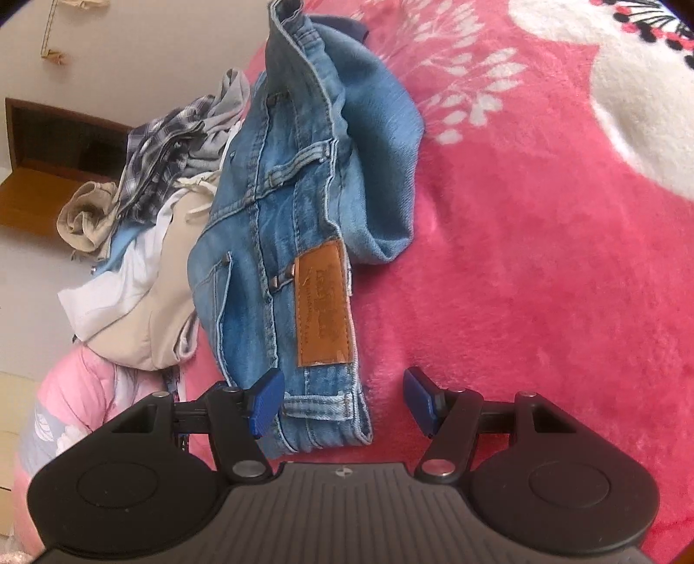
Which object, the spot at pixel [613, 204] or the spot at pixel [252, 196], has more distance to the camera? the spot at pixel [252, 196]
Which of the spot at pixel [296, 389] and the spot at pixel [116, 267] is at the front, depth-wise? the spot at pixel [296, 389]
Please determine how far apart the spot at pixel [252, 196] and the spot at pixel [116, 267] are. approx. 44 centimetres
